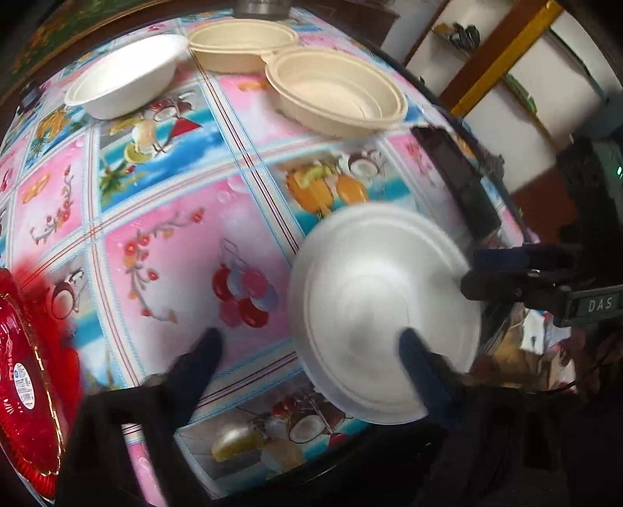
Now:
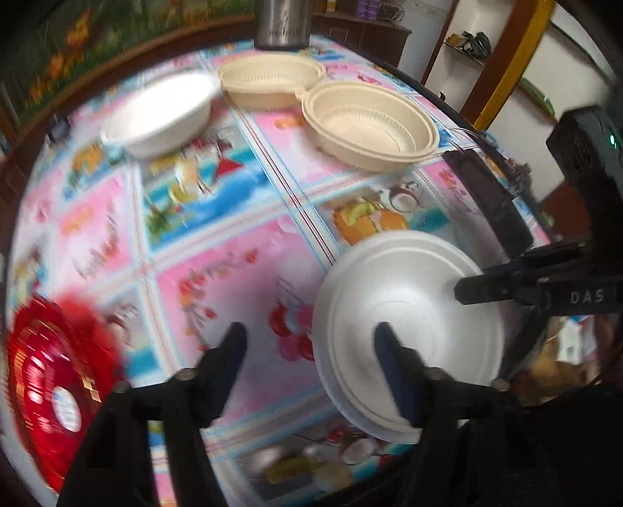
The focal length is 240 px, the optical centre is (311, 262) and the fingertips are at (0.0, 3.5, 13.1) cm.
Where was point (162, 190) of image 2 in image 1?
[117, 151]
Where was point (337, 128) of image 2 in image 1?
[301, 91]
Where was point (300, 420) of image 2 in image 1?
[242, 392]
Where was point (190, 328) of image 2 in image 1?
[132, 291]
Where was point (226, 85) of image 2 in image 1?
[193, 46]
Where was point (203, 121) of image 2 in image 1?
[166, 83]
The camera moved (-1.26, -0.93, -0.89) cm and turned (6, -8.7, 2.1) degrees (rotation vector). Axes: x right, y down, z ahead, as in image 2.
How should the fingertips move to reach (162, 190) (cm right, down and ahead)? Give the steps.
Match in image 1: (117, 151)
Lens distortion: too large to triangulate
Depth by eye: about 19.6 cm
Right of the camera: about -14.7 cm
Down from the camera: about -7.1 cm
Offset = (right, down, depth) - fingertips = (-14.7, -7.1, 19.6) - (0.0, 3.5, 13.1) = (-14.7, -10.6, 6.5) cm
Would the fingertips close on that exact spot? no
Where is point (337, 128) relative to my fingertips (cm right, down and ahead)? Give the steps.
Match in image 1: (301, 91)
Lens distortion: too large to triangulate
Depth by eye: about 25.0 cm
Right of the camera: about 3.1 cm
Down from the camera: about -15.9 cm
Offset = (right, down, depth) - fingertips = (3.1, -15.9, 25.0) - (0.0, 3.5, 13.1) = (3.1, -19.4, 11.9) cm
Would the fingertips close on that exact spot? no
